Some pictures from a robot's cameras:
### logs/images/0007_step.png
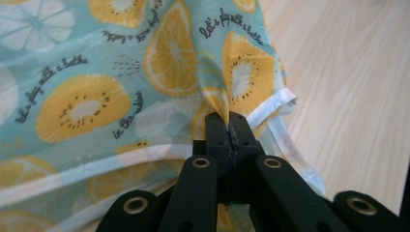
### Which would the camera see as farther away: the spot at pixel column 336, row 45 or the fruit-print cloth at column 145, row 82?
spot at pixel column 336, row 45

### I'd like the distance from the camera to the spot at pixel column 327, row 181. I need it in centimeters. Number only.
13.8

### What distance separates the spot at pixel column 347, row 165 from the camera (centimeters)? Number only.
14.4

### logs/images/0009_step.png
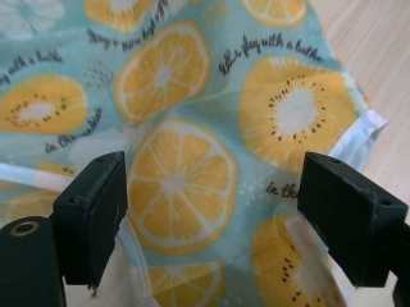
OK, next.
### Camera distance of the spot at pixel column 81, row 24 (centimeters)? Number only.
16.0

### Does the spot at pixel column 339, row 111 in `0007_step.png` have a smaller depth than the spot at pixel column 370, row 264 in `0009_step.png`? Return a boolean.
False

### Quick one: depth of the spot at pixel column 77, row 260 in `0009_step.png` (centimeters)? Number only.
6.8

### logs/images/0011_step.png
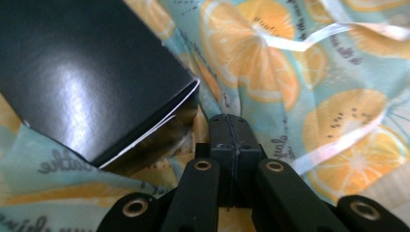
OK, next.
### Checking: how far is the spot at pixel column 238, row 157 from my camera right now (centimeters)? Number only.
7.3

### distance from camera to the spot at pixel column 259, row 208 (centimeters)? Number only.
6.9

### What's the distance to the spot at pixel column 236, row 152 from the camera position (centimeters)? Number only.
7.3

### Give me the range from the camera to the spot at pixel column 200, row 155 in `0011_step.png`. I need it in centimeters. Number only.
8.5

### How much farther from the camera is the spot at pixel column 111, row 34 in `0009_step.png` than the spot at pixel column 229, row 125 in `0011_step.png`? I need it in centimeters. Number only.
6.8

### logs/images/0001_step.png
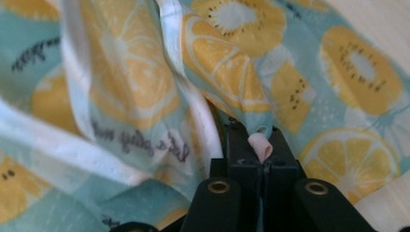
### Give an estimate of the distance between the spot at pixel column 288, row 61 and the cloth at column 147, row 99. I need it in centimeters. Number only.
7.7

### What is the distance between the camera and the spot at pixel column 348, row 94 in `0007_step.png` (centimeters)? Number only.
16.7

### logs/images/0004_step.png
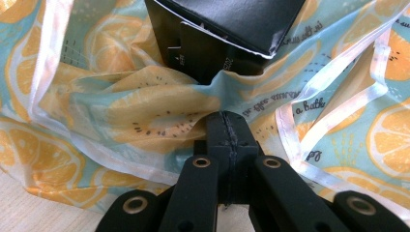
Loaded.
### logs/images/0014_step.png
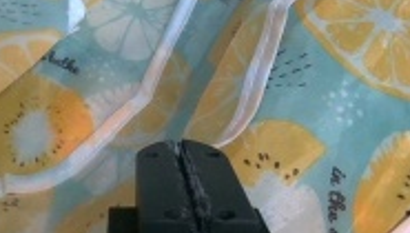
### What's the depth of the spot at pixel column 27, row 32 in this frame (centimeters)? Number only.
18.2

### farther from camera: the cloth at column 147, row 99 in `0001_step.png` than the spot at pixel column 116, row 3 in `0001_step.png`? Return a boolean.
False

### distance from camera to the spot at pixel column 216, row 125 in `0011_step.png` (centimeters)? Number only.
9.2

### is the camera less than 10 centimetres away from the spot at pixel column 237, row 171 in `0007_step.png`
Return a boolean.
True

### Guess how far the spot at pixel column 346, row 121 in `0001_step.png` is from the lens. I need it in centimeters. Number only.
12.5

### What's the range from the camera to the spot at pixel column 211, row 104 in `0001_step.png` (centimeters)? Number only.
12.3

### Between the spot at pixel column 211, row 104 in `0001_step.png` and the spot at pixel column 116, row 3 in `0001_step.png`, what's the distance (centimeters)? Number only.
8.1

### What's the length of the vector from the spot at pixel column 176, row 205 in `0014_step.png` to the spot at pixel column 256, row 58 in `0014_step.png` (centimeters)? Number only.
9.0

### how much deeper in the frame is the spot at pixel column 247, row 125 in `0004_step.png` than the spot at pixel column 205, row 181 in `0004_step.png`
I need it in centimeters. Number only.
2.9

